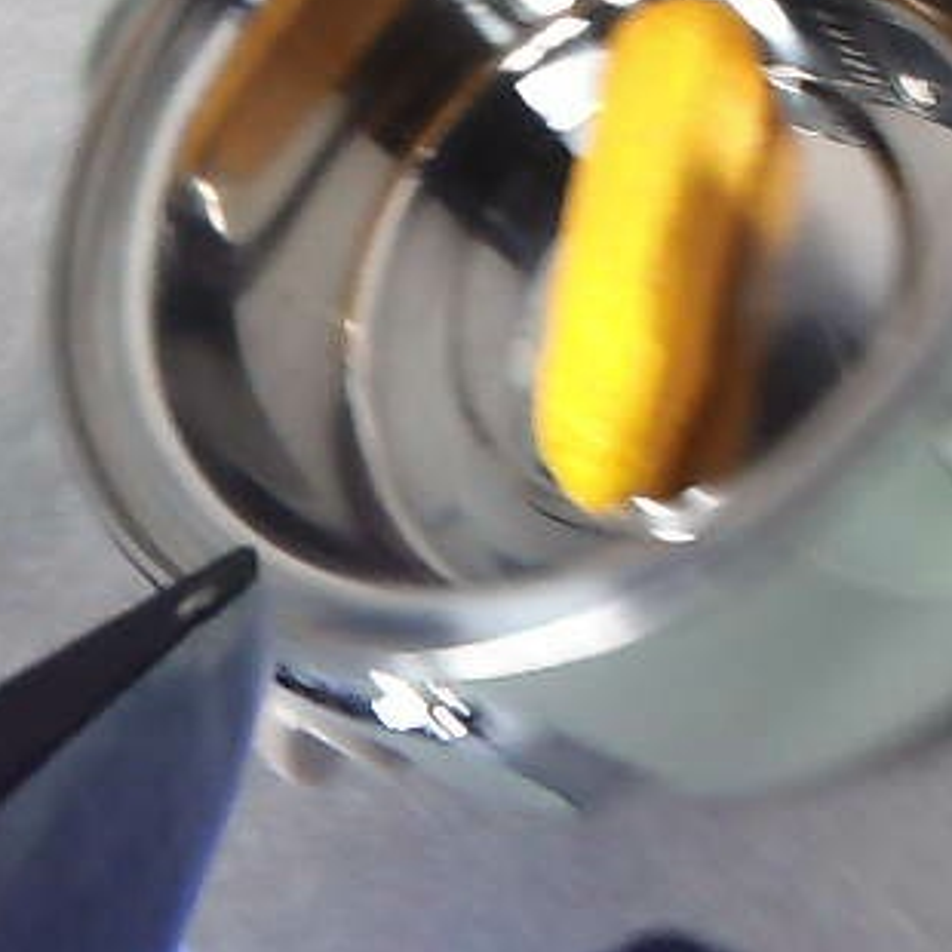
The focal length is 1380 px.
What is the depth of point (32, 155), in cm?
58.6
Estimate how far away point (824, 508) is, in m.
0.220
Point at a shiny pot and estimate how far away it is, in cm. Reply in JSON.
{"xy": [351, 81], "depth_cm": 37.7}
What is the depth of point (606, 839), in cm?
35.4
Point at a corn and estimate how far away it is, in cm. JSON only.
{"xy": [671, 188], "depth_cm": 32.3}
